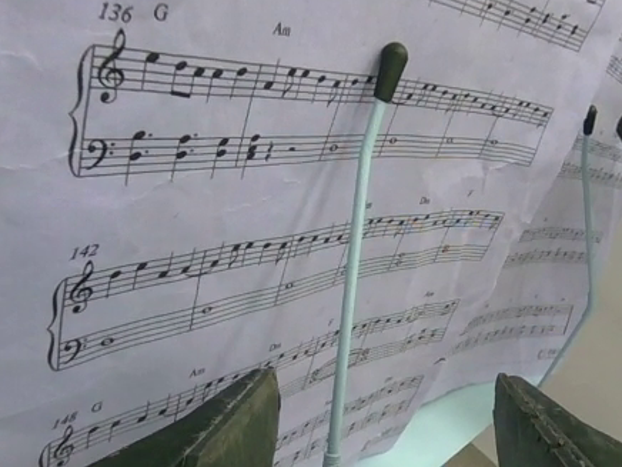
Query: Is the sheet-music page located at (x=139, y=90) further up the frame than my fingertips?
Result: Yes.
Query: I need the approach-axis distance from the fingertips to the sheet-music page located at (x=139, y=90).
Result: 0.8 centimeters.
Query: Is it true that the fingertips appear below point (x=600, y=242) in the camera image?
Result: Yes.
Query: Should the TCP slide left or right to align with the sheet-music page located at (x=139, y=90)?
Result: Left.
